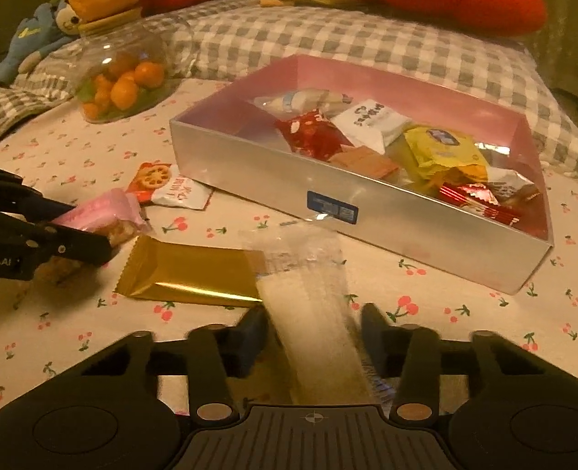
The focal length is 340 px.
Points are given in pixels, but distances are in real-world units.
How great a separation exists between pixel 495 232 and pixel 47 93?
588 mm

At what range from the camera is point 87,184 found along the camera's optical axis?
0.266 meters

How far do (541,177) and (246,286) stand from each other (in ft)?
0.659

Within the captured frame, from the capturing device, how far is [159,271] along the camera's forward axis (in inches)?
6.99

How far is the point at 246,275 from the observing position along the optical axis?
17.3cm

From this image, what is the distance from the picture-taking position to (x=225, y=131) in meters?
0.278

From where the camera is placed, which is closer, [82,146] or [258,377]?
[258,377]

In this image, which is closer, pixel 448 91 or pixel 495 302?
pixel 495 302

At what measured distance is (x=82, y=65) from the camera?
1.053ft

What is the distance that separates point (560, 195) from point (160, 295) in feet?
1.070

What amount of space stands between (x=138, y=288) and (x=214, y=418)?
136 mm

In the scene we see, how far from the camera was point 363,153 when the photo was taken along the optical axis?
0.749 ft

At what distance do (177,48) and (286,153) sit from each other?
13.24 inches

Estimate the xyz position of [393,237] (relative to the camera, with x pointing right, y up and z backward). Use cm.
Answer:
(5.9, -0.2, -18.7)

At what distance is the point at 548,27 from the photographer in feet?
3.704

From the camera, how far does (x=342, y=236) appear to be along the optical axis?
0.208 meters

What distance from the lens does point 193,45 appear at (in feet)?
1.291

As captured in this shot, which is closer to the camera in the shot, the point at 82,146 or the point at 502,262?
the point at 502,262

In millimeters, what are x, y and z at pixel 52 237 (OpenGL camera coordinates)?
(-127, -2, -151)

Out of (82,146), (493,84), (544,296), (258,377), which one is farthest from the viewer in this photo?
(82,146)

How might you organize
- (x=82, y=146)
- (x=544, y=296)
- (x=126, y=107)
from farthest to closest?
(x=126, y=107), (x=82, y=146), (x=544, y=296)

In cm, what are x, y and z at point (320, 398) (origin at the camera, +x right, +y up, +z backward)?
(1.1, -6.0, -11.5)

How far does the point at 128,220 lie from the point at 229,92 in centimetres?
13.6
